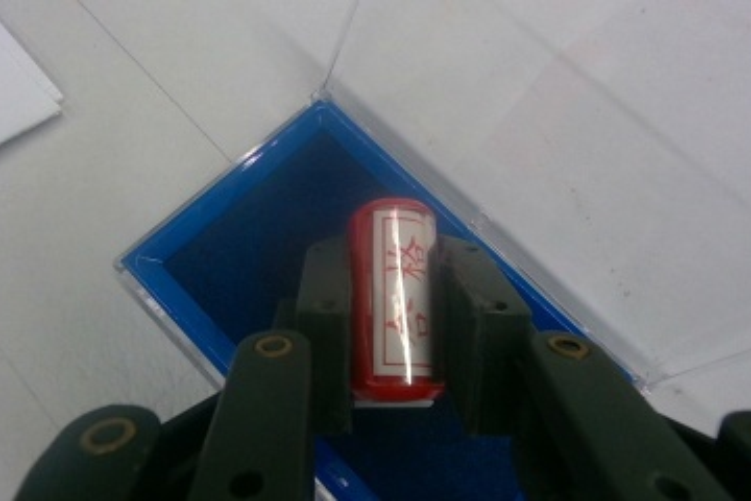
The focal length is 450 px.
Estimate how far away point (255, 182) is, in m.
0.141
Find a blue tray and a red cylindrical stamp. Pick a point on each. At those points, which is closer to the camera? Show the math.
Blue tray: pixel (215, 266), depth ≈ 13.2 cm
Red cylindrical stamp: pixel (391, 232), depth ≈ 10.0 cm
Depths: 10.0 < 13.2
Answer: red cylindrical stamp
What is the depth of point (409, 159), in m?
0.165
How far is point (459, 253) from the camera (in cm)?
9.7
